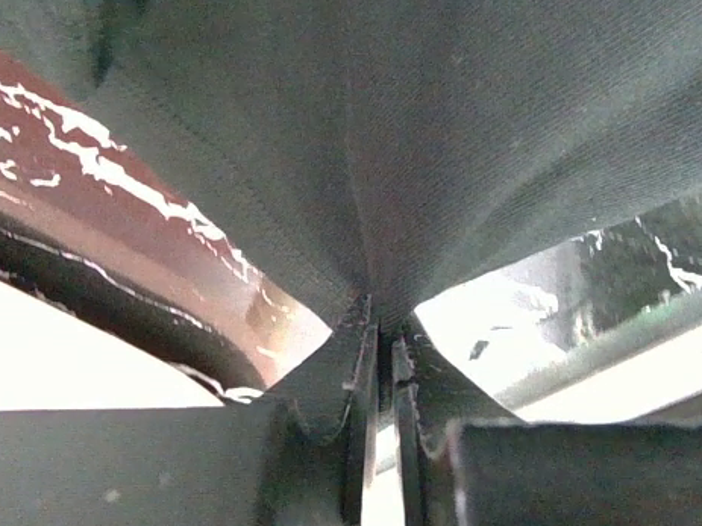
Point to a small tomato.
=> Small tomato not found
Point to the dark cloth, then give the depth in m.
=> <438, 59>, 0.115 m
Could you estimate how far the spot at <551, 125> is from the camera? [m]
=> Approximately 0.112 m
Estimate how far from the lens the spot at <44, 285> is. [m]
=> Approximately 0.272 m
